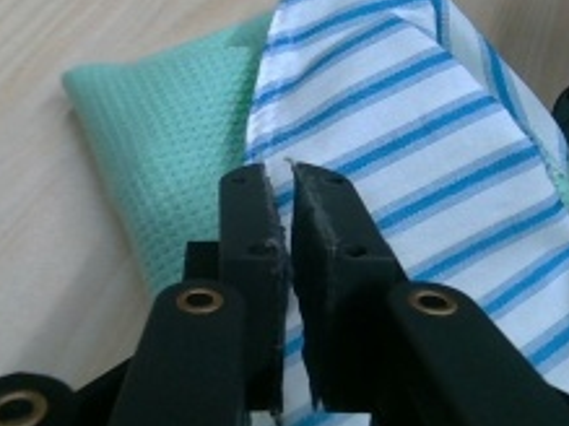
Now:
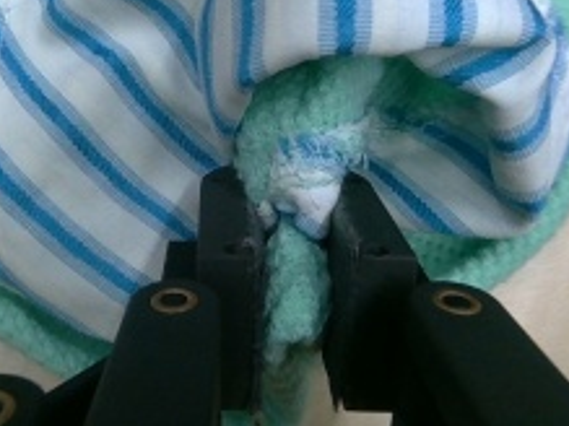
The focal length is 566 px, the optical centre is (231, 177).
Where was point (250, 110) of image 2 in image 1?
hidden
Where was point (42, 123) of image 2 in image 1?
hidden
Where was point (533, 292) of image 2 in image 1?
out of view
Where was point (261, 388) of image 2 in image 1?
on the gripper
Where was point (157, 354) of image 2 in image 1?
on the gripper
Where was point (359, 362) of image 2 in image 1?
on the gripper
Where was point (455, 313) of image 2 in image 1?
on the gripper
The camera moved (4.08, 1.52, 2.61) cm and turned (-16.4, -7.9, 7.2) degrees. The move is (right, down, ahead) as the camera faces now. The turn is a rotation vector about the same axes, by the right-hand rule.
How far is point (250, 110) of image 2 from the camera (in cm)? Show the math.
Same point in image 1: hidden, so can't triangulate
Depth: about 9.1 cm
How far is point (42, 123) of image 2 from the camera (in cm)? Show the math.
Same point in image 1: hidden, so can't triangulate
Depth: about 9.4 cm
